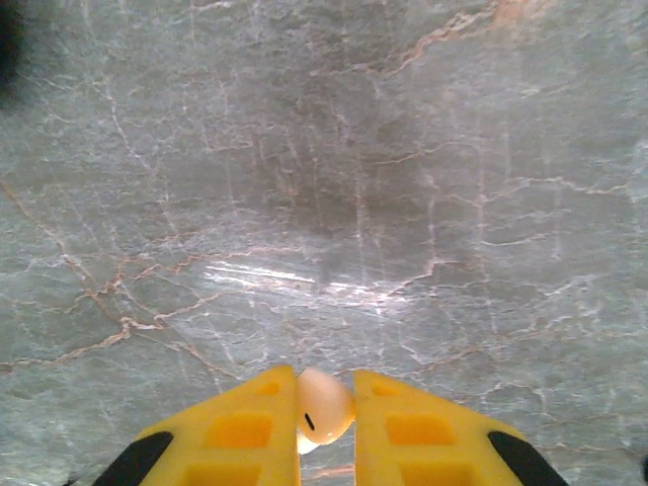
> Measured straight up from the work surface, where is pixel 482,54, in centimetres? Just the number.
0.0
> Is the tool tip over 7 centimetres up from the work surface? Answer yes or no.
No
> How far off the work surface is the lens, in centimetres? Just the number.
10.9
